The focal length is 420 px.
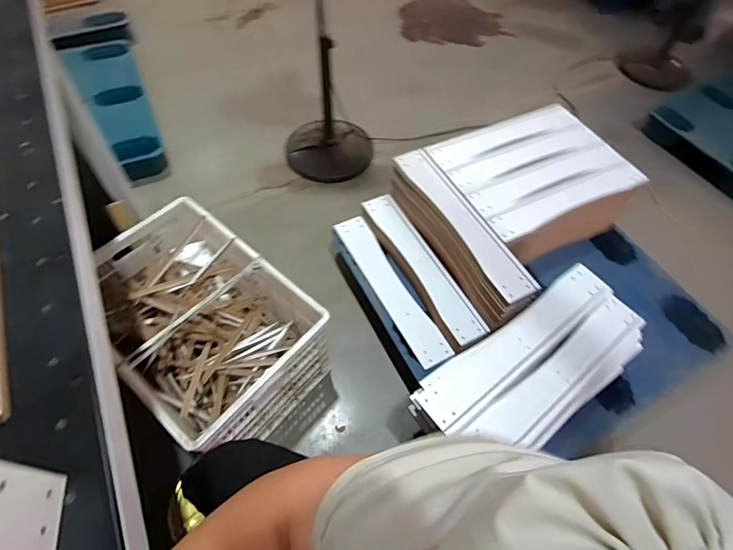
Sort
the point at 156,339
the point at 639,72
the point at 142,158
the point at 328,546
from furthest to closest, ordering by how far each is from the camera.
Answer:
the point at 639,72 → the point at 142,158 → the point at 156,339 → the point at 328,546

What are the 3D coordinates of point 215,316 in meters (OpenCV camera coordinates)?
(-0.472, 0.131, 1.318)

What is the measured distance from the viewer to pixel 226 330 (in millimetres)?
1294

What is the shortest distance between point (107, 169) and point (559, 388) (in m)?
1.522

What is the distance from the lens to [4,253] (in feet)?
1.981

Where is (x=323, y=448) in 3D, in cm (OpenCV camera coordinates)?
(-13.7, 55.5, 133.8)

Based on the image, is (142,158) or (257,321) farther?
(142,158)

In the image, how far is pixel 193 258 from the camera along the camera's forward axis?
145.0cm

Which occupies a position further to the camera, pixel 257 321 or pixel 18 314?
pixel 257 321

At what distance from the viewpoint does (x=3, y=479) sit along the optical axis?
0.375 metres

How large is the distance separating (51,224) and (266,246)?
3.458ft

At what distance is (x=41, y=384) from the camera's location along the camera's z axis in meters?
0.511

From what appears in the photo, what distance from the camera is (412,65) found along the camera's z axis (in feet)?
8.640

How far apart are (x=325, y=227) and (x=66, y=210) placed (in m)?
1.129

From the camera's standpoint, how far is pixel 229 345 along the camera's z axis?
124.1 cm

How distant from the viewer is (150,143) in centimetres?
178.9

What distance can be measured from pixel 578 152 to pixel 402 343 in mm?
932

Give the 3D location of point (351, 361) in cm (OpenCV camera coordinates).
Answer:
(-5.7, 33.0, 160.6)

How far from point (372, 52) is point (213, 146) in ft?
4.219

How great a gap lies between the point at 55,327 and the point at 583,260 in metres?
1.714

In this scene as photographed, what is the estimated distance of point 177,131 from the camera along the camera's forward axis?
1.919 metres

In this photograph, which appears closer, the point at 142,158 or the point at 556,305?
the point at 556,305

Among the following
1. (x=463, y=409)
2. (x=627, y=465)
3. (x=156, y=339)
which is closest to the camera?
(x=627, y=465)
